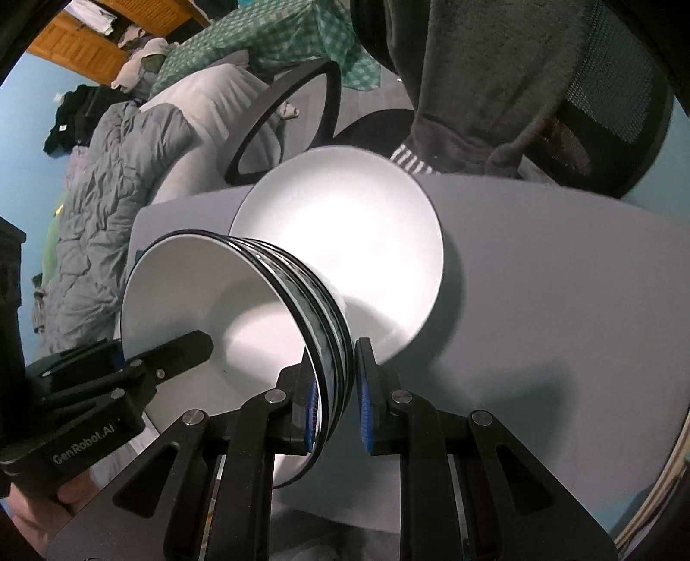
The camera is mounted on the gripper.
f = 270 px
The surface at (413, 361) is how far from the camera? (in inches) Answer: The camera is 8.3 inches from the surface at (413, 361).
So how far away from us is the surface at (475, 425) in this picture? (in inches) Answer: About 2.5 inches.
Work out how far the surface at (146, 269) is from the camera's viewpoint. (in inches) Answer: The surface at (146, 269) sits about 4.3 inches away.
Let me check the distance from the surface at (231, 348) to the surface at (413, 361). (in inches) Answer: Best guess: 5.6 inches.
I'm wondering how far the surface at (475, 425) is from the surface at (146, 269). (in inches) Answer: Roughly 6.0 inches.
